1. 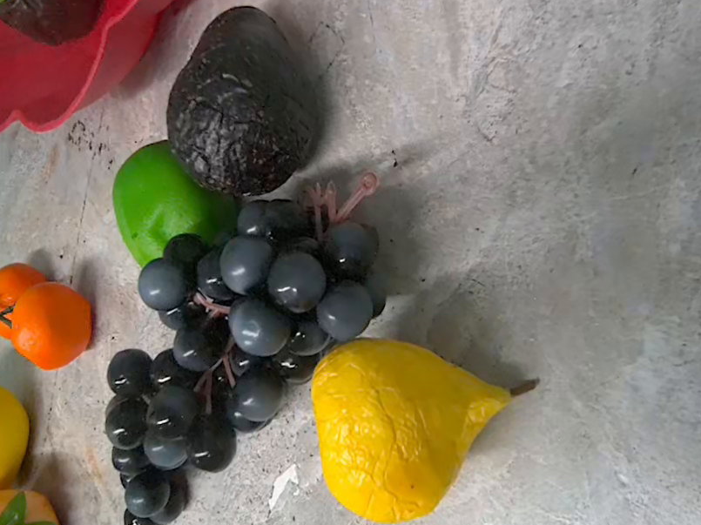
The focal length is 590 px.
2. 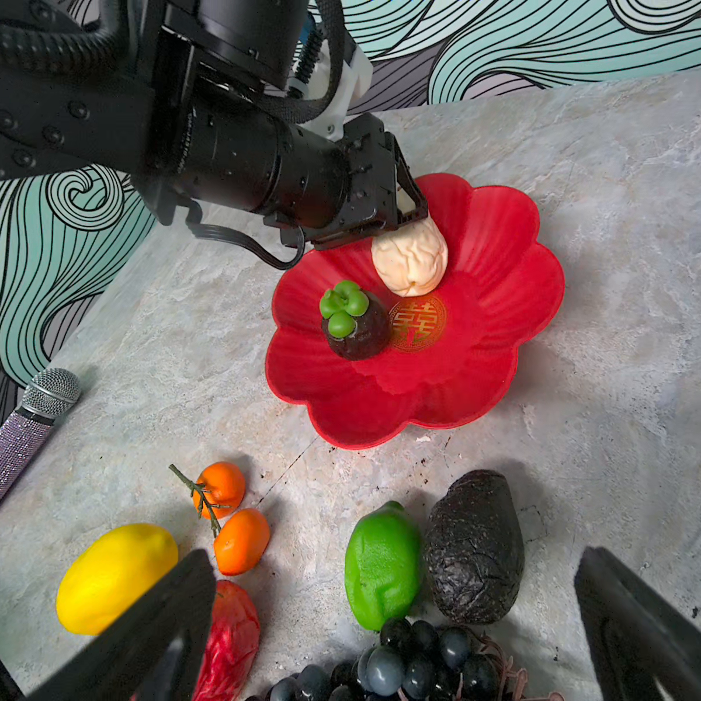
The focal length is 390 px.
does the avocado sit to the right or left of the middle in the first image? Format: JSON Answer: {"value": "left"}
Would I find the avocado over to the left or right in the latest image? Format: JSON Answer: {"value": "right"}
